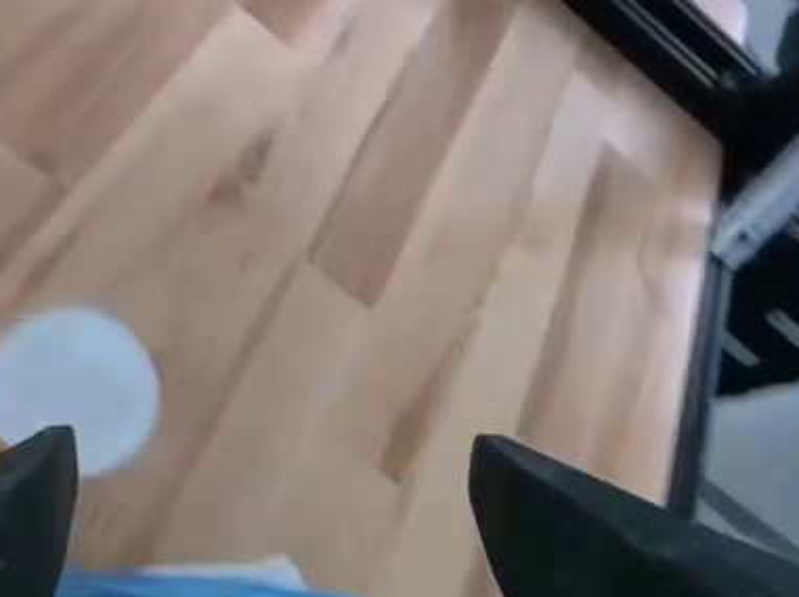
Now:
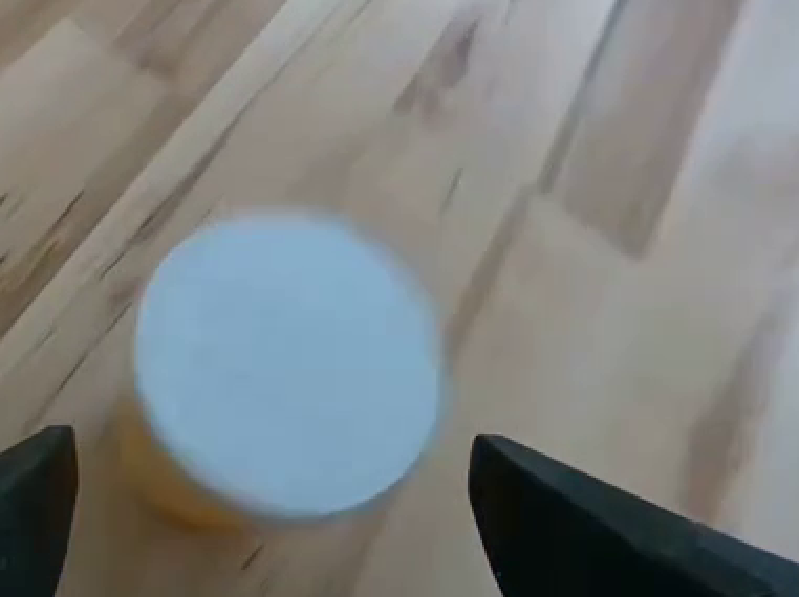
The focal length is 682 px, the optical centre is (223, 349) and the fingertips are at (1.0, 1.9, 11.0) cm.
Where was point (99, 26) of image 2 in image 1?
[2, 130]
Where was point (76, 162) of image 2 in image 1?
out of view
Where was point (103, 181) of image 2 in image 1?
[3, 243]
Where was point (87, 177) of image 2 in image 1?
out of view
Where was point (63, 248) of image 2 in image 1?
out of view
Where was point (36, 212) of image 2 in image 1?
out of view
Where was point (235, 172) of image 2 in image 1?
[96, 241]
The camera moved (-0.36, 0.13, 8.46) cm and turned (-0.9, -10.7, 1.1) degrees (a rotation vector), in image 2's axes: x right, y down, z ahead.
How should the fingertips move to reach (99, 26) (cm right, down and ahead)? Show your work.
Same point in image 1: (2, 130)
Lens distortion: small
With the camera's turn undone = (2, 130) rotated by (0.9, 10.7, -1.1) degrees = (131, 130)
Parallax in y = 130 - 26 = 104 px
Pixels from centre = 130 - 349 = -219 px
Depth = (focal length × move down - pixels from centre × move ahead) / parallax = (682 × 0.13 - (-219) × 8.46) / 104 = (88.66 - (-1852.74)) / 104 = 1941.4 / 104 = 18.7 cm
Right of the camera = (x - centre x) × depth / focal length = (99 - 223) × 18.7 / 682 = -3.4 cm
Down from the camera = (y - centre y) × depth / focal length = (26 - 349) × 18.7 / 682 = -8.9 cm
Offset = (right, down, depth) - fingertips = (-3.4, -8.9, 18.7) - (1.0, 1.9, 11.0) = (-4.4, -10.8, 7.7) cm
Would the fingertips close on that exact spot? no
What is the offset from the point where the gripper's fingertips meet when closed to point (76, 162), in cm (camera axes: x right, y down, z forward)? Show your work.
Same point in image 1: out of view, so can't triangulate
Depth by eye ≈ 17.1 cm
Right of the camera = (x - centre x) × depth / focal length = (76 - 223) × 17.1 / 682 = -3.7 cm
Down from the camera = (y - centre y) × depth / focal length = (162 - 349) × 17.1 / 682 = -4.7 cm
Offset = (right, down, depth) - fingertips = (-3.7, -4.7, 17.1) - (1.0, 1.9, 11.0) = (-4.7, -6.6, 6.1) cm
Would the fingertips close on that exact spot? no
